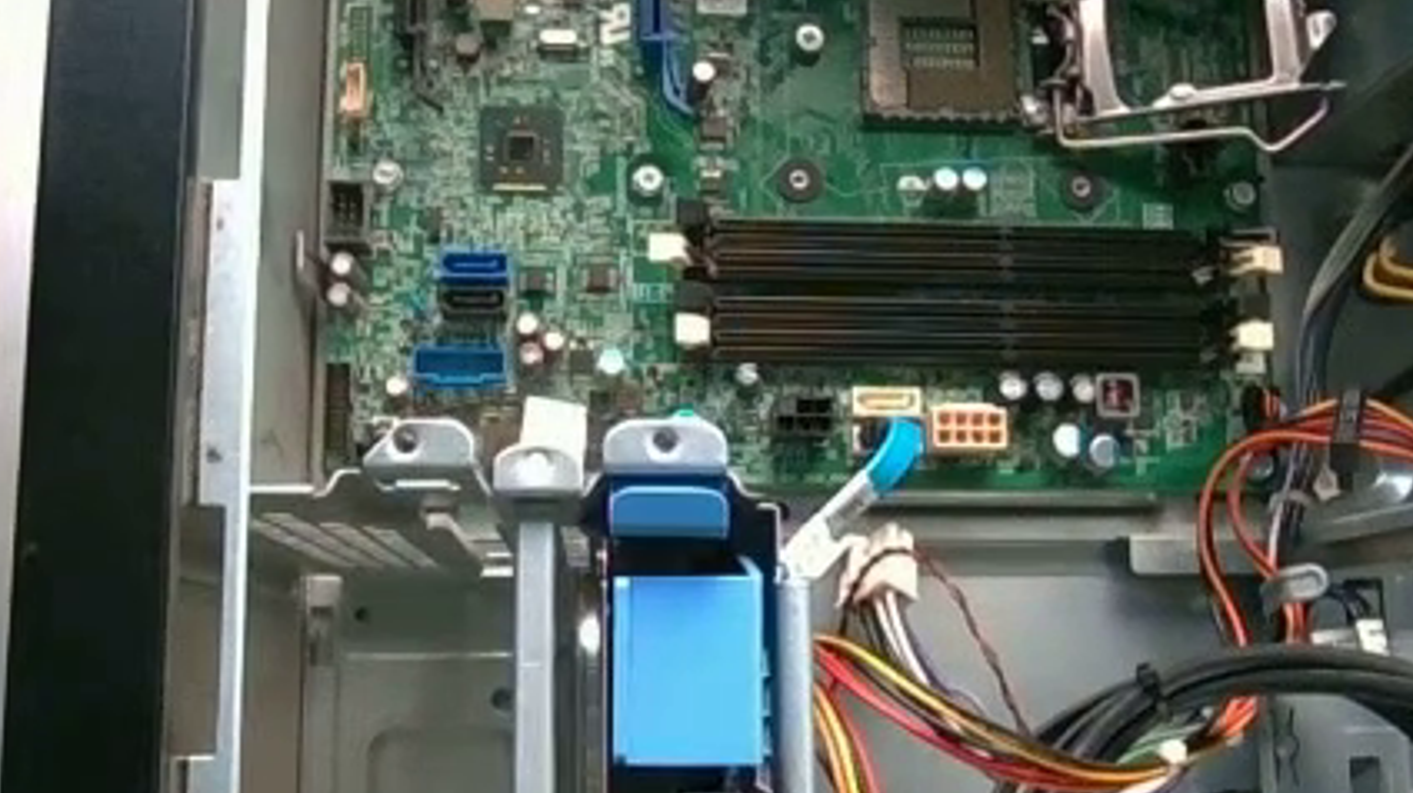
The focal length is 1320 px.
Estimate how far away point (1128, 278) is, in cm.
34.4
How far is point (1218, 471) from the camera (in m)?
0.329
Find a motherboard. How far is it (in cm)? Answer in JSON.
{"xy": [704, 28], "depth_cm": 35.1}
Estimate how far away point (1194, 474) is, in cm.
34.4
